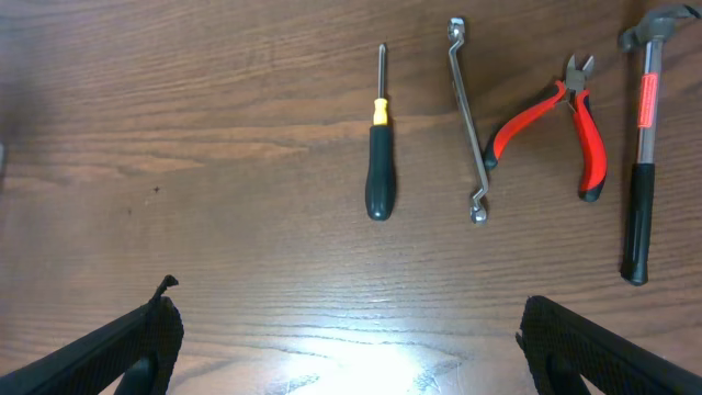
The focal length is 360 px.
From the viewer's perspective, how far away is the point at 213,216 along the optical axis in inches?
13.04

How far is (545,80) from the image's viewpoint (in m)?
0.27

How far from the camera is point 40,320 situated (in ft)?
1.22

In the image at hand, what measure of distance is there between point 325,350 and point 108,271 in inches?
9.30

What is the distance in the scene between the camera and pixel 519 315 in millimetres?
262

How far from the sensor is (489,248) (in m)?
0.27

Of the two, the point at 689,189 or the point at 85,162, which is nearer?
the point at 689,189

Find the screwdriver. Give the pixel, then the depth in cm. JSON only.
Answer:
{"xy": [377, 165], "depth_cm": 28.3}

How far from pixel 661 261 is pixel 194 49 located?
43.0 centimetres

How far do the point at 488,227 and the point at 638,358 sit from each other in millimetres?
218

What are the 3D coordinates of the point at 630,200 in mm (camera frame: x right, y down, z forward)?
(194, 3, 242)

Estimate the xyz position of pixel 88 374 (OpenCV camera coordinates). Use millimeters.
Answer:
(-47, 32, 64)

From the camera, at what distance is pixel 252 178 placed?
325 mm

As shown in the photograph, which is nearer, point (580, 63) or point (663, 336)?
point (663, 336)

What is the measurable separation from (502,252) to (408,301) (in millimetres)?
81

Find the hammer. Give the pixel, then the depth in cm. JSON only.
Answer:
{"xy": [640, 154], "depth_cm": 23.5}

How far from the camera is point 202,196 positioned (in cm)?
33.6

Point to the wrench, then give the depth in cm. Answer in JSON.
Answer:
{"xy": [466, 121], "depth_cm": 27.9}

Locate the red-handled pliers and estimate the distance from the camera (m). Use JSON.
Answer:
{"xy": [592, 146], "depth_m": 0.249}

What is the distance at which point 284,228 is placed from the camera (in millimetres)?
313

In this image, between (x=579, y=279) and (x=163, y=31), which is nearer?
(x=579, y=279)
